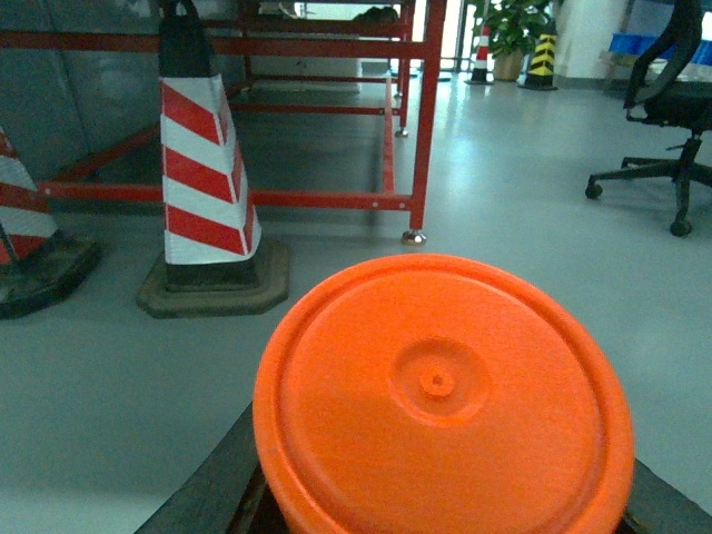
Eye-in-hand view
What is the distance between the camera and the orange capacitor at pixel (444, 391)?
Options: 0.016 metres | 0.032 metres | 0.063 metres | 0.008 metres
0.063 metres
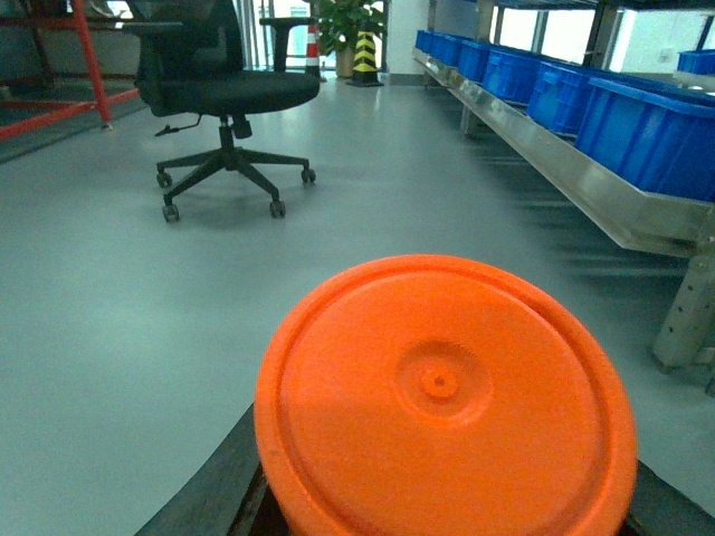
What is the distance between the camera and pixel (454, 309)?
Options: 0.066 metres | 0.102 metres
0.066 metres
